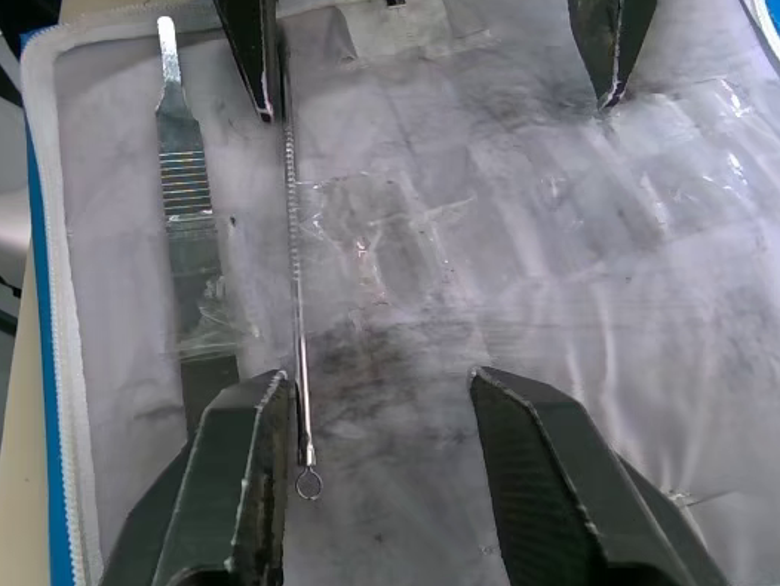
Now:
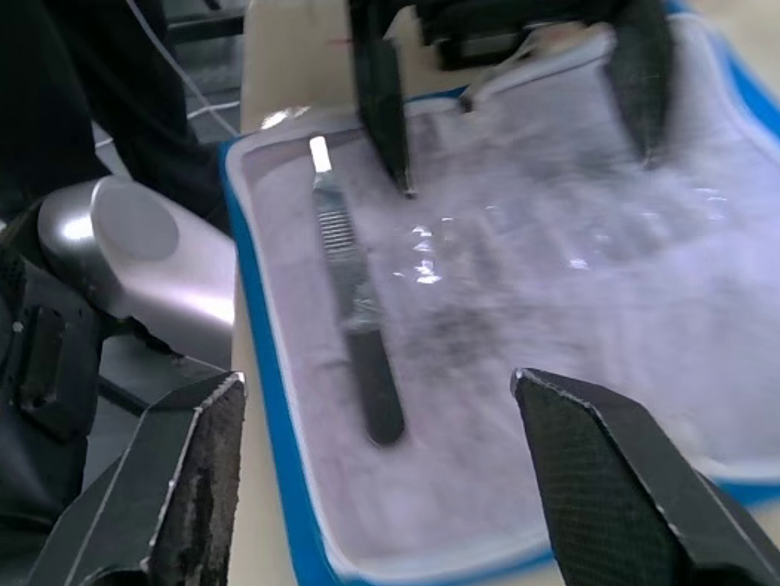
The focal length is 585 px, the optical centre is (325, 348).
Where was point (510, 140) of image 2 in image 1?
[453, 56]
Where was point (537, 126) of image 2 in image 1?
[492, 38]
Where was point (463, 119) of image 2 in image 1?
[387, 15]
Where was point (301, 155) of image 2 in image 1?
[144, 59]
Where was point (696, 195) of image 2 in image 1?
[712, 160]
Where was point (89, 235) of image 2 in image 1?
out of view
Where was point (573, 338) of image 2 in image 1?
hidden
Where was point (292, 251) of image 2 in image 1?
[113, 219]
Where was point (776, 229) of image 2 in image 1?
out of view
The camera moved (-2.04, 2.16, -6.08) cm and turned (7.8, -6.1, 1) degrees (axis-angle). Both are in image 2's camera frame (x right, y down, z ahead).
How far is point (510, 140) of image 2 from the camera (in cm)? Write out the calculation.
Same point in image 1: (453, 56)
Lens distortion: small
With the camera's turn undone = (453, 56) rotated by (-7.8, 6.1, -1) degrees = (506, 141)
Shift in x = 506 - 510 = -4 px, too small to triangulate
Estimated depth ≈ 20.2 cm
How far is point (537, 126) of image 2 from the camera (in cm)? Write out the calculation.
Same point in image 1: (492, 38)
Lens distortion: small
With the camera's turn undone = (492, 38) rotated by (-7.8, 6.1, -1) degrees = (545, 122)
Shift in x = 545 - 537 = 8 px, too small to triangulate
Estimated depth ≈ 20.4 cm
